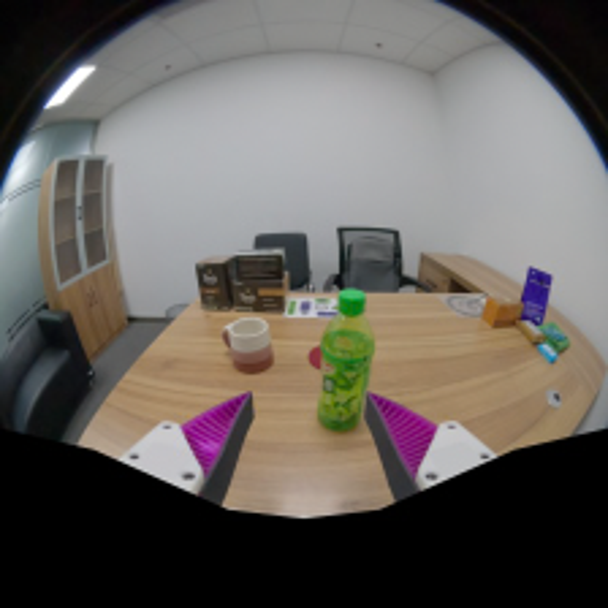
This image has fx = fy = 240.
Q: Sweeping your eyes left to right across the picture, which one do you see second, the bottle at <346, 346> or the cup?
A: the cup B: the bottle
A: B
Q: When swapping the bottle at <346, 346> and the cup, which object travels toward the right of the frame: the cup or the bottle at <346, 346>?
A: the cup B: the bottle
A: A
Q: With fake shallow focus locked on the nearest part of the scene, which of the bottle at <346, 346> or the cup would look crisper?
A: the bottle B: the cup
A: A
